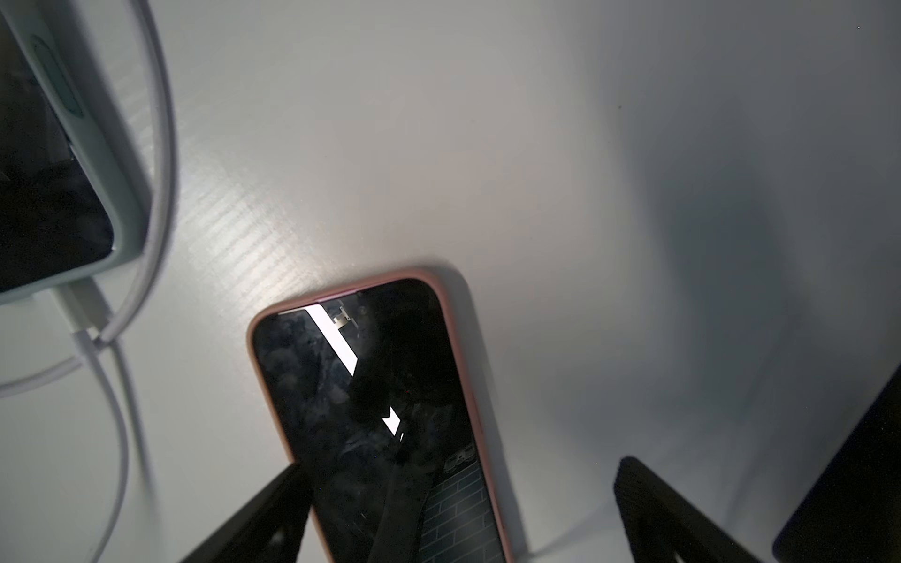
Operator: The phone near column 379, row 428 sits on which side of the fingers, left or right?
Robot: Left
